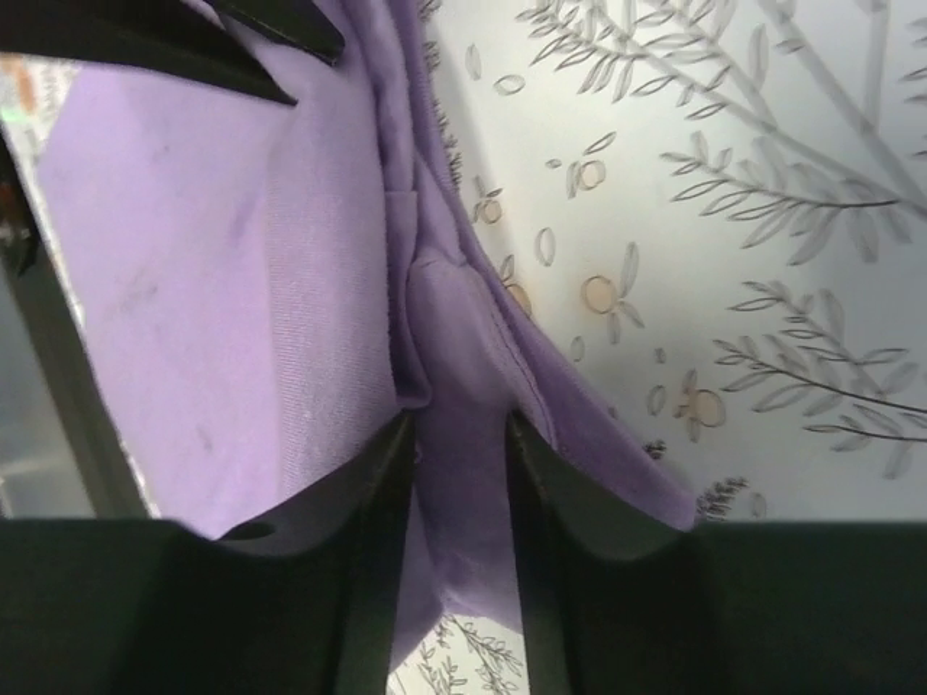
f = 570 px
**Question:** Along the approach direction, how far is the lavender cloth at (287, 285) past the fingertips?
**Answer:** 19 mm

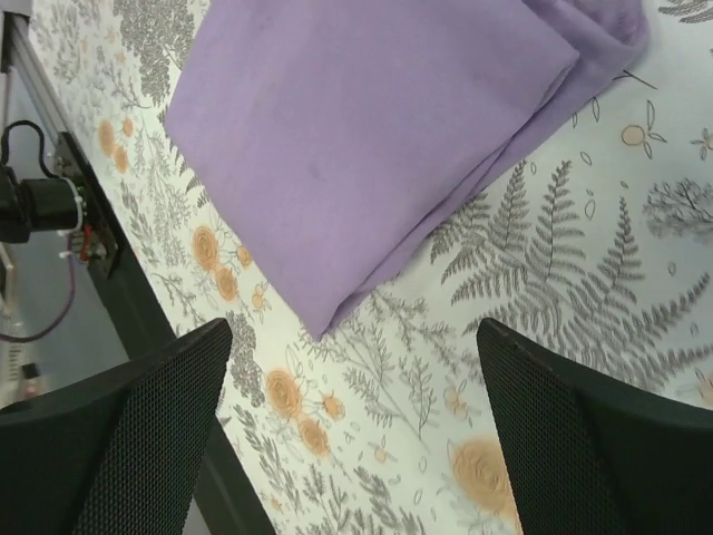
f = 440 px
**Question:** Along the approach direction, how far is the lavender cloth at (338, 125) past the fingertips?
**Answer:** 153 mm

